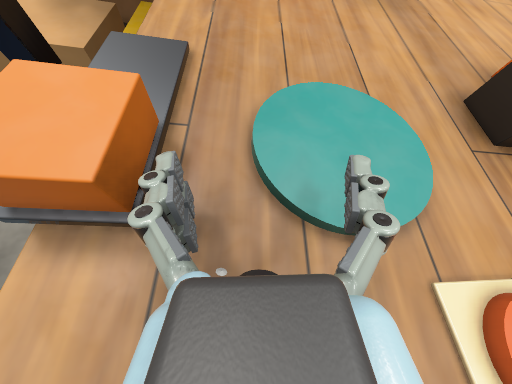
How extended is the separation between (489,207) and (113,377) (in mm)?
373

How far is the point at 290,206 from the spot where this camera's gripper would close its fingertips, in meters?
0.051

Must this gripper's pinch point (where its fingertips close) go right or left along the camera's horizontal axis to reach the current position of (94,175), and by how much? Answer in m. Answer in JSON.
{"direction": "left", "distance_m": 0.099}

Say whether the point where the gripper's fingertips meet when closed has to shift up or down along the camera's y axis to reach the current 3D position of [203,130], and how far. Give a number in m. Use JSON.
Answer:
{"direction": "up", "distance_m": 0.053}

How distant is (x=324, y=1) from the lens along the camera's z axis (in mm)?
412

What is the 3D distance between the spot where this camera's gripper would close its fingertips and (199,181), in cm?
7.4

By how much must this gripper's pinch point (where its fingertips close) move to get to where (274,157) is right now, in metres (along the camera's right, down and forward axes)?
(0.012, -0.019, 0.047)

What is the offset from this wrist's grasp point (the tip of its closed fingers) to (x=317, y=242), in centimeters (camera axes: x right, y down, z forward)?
(4.9, 6.0, 3.0)

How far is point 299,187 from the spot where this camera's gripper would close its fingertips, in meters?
0.051

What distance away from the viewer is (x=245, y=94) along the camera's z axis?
0.251m

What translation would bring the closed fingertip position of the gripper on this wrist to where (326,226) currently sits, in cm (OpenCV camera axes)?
(5.7, 4.6, 2.9)

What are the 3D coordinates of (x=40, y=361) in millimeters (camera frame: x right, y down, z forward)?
(-132, 104, 119)

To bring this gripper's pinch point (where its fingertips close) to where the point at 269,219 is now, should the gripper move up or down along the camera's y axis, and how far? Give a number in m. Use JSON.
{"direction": "down", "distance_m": 0.041}

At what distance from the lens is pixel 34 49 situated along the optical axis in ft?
0.665

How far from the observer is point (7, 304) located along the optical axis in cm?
12.9

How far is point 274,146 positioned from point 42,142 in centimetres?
16.9

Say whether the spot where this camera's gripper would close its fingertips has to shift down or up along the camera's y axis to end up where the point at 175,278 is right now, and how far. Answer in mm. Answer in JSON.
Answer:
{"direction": "down", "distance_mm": 45}

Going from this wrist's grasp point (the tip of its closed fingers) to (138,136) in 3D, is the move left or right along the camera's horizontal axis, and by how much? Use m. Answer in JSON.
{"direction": "left", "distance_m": 0.101}

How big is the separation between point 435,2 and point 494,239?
25.15 inches

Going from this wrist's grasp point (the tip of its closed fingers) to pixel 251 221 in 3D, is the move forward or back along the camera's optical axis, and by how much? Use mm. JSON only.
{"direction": "forward", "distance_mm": 31}
